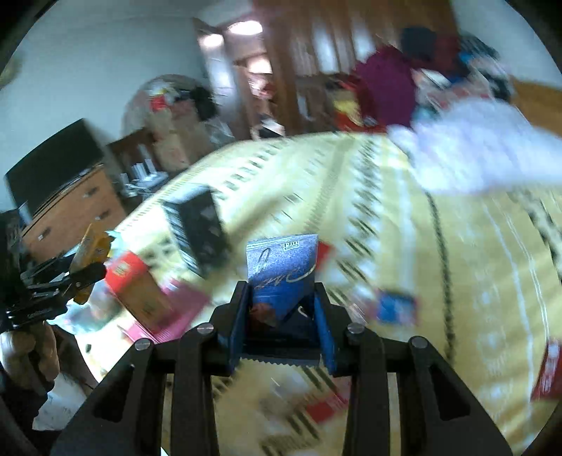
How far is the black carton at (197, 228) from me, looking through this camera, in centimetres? 40.8 cm
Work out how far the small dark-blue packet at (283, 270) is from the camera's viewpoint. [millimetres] 115 mm
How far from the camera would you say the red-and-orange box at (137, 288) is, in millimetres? 271 mm
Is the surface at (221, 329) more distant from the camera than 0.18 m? no
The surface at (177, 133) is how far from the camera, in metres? 1.490 m
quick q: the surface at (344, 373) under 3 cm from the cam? no
